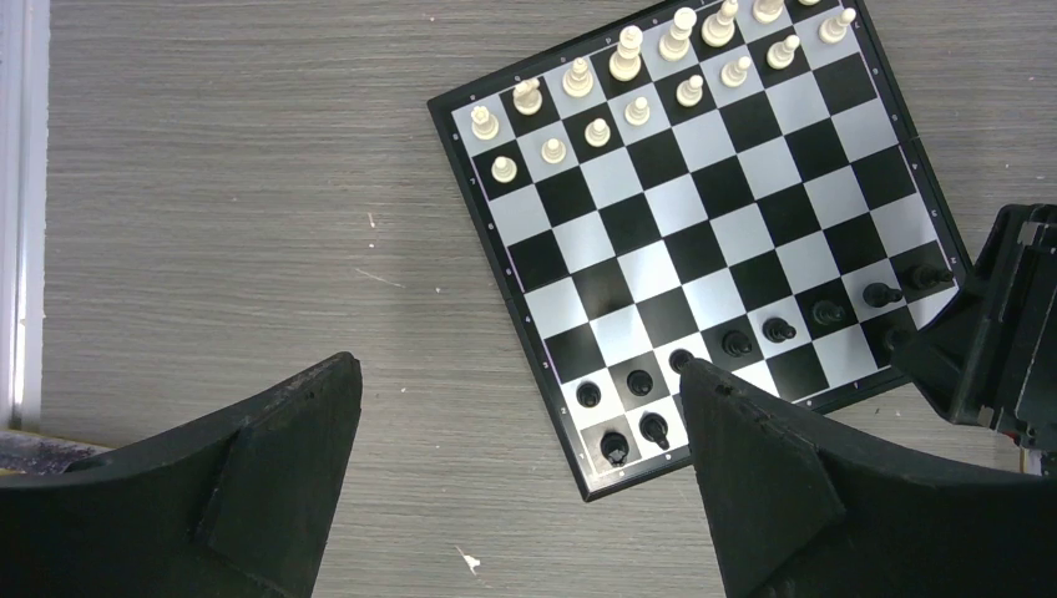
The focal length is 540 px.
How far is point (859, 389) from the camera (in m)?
0.34
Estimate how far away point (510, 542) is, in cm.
36.8
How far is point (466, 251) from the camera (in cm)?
36.8
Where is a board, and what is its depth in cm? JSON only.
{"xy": [754, 204], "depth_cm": 34.0}
